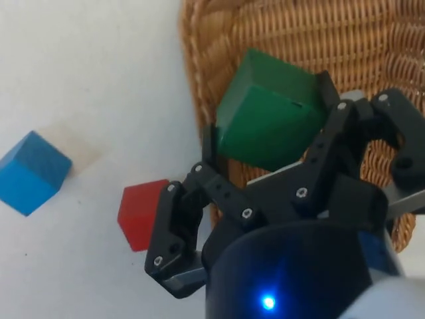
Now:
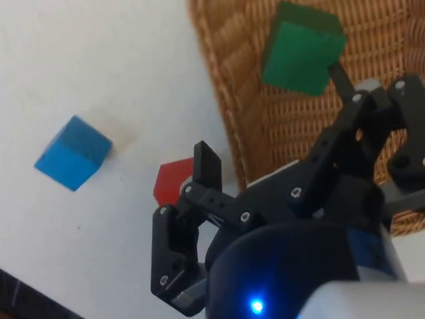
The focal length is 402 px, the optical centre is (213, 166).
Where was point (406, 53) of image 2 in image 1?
[382, 86]
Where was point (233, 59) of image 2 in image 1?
[217, 81]
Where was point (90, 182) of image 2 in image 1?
[43, 205]
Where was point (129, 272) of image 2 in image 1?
[78, 304]
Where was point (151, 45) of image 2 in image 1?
[126, 61]
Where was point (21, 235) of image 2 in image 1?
out of view
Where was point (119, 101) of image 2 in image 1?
[85, 118]
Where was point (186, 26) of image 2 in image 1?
[165, 44]
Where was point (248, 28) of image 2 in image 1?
[231, 51]
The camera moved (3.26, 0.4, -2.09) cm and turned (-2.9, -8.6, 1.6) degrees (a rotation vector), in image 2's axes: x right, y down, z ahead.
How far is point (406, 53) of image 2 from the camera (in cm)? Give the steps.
In image 1: (382, 86)
Lens distortion: small
With the camera's turn undone = (382, 86) rotated by (2.9, 8.6, -1.6) degrees = (458, 51)
Disparity in x = 458 − 406 = 52 px
Pixels from centre = 458 − 213 = 245 px
Depth = (focal length × move right − pixels from centre × move ahead) / disparity = (402 × 3.26 − 245 × (-2.09)) / 52 = (1310.52 − (-512.05)) / 52 = 1822.57 / 52 = 35.0 cm
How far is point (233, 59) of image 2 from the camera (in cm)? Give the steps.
In image 1: (217, 81)
Lens distortion: small
With the camera's turn undone = (217, 81) rotated by (2.9, 8.6, -1.6) degrees = (276, 57)
Disparity in x = 276 − 233 = 43 px
Pixels from centre = 276 − 213 = 63 px
Depth = (focal length × move right − pixels from centre × move ahead) / disparity = (402 × 3.26 − 63 × (-2.09)) / 43 = (1310.52 − (-131.67)) / 43 = 1442.19 / 43 = 33.5 cm
